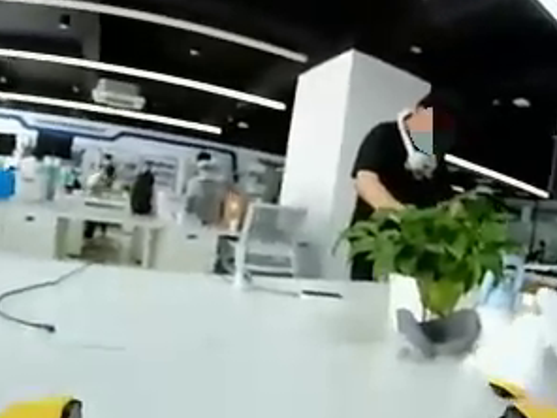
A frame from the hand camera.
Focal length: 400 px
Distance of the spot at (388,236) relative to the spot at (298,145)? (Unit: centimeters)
About 312.1 cm apart.
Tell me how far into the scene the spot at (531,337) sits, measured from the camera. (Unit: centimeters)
I'd say 20.5 cm.
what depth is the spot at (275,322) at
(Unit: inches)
Roughly 31.4 in from the viewpoint.
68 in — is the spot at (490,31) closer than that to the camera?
no
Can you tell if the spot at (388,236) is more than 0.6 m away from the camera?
yes
